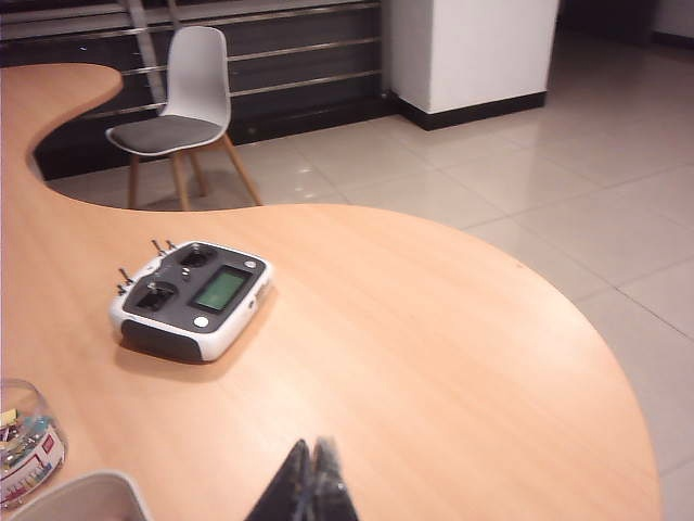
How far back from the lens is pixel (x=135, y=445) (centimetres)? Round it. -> 49
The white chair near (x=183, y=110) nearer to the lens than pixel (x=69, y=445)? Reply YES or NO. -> NO.
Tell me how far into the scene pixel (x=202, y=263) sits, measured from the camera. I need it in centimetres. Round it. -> 65
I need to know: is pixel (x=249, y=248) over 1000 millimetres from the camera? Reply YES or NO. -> NO.
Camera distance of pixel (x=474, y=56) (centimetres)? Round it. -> 334
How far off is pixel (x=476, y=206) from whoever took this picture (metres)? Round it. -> 2.55
